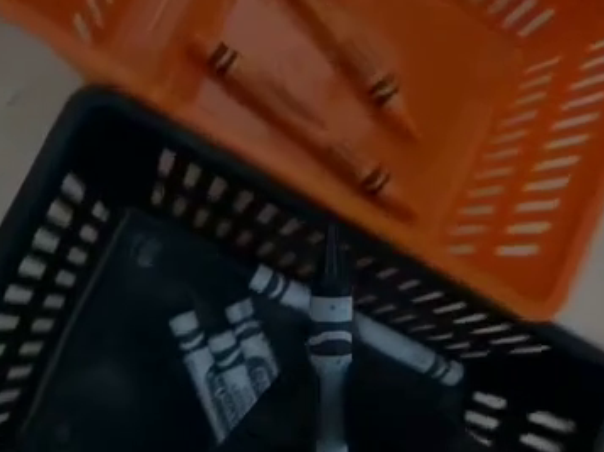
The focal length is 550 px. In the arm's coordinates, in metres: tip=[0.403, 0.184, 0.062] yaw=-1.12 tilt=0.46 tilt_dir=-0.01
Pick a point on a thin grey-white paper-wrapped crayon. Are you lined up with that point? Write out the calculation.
Thin grey-white paper-wrapped crayon: pixel (261, 361)
Where the gripper would land: (269, 357)
Error right in the image ≈ -0.003 m
Error up in the image ≈ -0.001 m
Image right, in the arm's axes = (cos(yaw), sin(yaw)) = (cos(-1.12), sin(-1.12)) = (0.436, -0.900)
Image up, in the arm's axes = (-sin(yaw), cos(yaw)) = (0.900, 0.436)
Move = error right × image right + error up × image up = -0.003 × (0.436, -0.900) + (-0.001) × (0.900, 0.436) = (-0.002, 0.002) m
Goal = tip + move = (0.403, 0.184) + (-0.002, 0.002) = (0.401, 0.186) m
Length of the move = √((-0.002)² + 0.002²) = 0.003 m
Lined up (within 0.02 m)? 0.003 < 0.02, so yes
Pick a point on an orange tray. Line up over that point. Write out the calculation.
Orange tray: pixel (525, 58)
Where the gripper would land: (269, 357)
Error right in the image ≈ 0.091 m
Error up in the image ≈ 0.103 m
Image right, in the arm's axes = (cos(yaw), sin(yaw)) = (cos(-1.12), sin(-1.12)) = (0.436, -0.900)
Image up, in the arm's axes = (-sin(yaw), cos(yaw)) = (0.900, 0.436)
Move = error right × image right + error up × image up = 0.091 × (0.436, -0.900) + 0.103 × (0.900, 0.436) = (0.132, -0.037) m
Goal = tip + move = (0.403, 0.184) + (0.132, -0.037) = (0.535, 0.147) m
Length of the move = √(0.132² + (-0.037)²) = 0.137 m
Lined up before moving (within 0.02 m)? 0.137 ≥ 0.02, so no
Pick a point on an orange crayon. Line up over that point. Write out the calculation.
Orange crayon: pixel (246, 78)
Where the gripper would land: (269, 357)
Error right in the image ≈ -0.008 m
Error up in the image ≈ 0.084 m
Image right, in the arm's axes = (cos(yaw), sin(yaw)) = (cos(-1.12), sin(-1.12)) = (0.436, -0.900)
Image up, in the arm's axes = (-sin(yaw), cos(yaw)) = (0.900, 0.436)
Move = error right × image right + error up × image up = -0.008 × (0.436, -0.900) + 0.084 × (0.900, 0.436) = (0.072, 0.044) m
Goal = tip + move = (0.403, 0.184) + (0.072, 0.044) = (0.475, 0.228) m
Length of the move = √(0.072² + 0.044²) = 0.084 m
Lined up before moving (within 0.02 m)? 0.084 ≥ 0.02, so no
